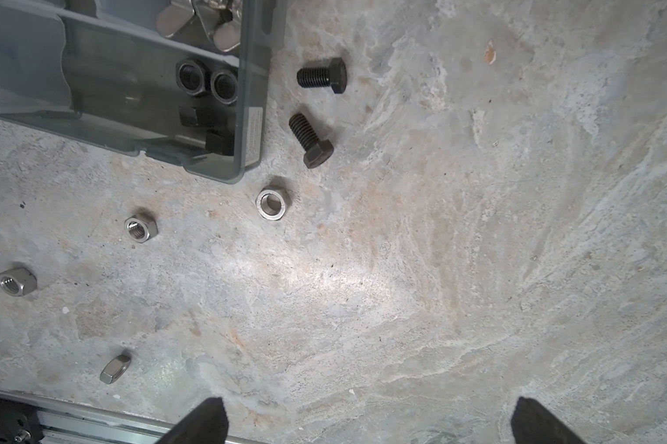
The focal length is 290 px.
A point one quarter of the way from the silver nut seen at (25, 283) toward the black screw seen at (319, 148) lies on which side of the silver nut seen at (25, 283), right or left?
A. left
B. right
B

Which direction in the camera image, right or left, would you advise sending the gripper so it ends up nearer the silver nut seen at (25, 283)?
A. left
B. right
A

